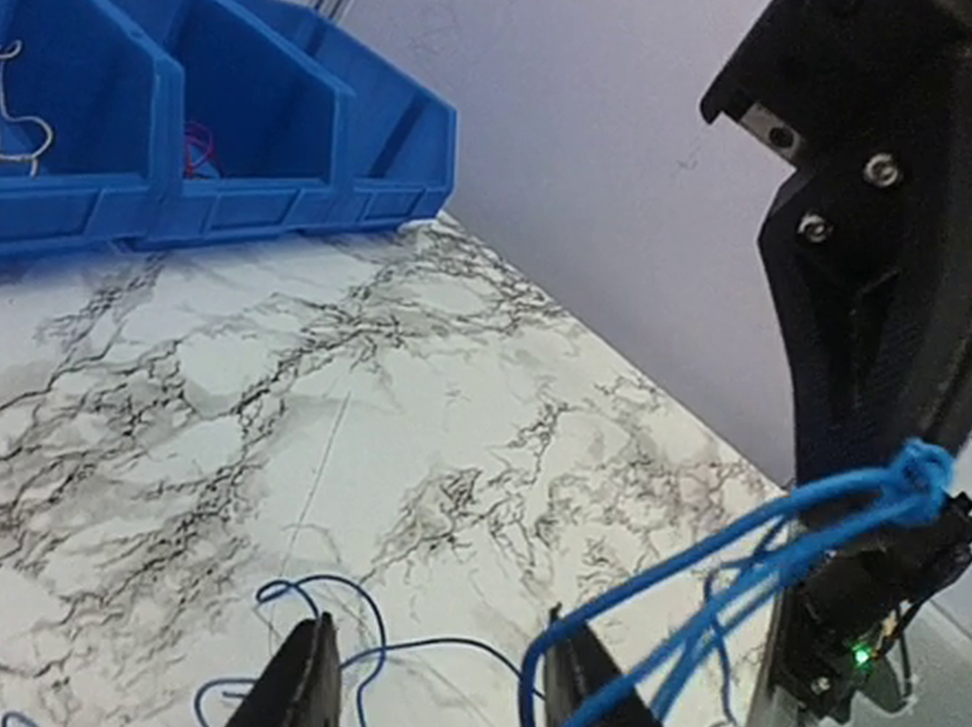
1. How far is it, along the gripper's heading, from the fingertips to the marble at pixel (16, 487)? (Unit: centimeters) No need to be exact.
About 12 cm.
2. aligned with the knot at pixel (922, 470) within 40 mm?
No
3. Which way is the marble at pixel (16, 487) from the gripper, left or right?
Going by the photo, left.
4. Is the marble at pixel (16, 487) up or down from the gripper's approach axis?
Move the gripper down.
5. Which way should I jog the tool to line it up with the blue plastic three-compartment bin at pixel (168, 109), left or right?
I'd say left.
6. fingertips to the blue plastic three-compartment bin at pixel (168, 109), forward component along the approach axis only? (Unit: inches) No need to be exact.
12 in or so.
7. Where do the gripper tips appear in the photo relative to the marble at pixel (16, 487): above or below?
The gripper tips appear below the marble at pixel (16, 487) in the photo.
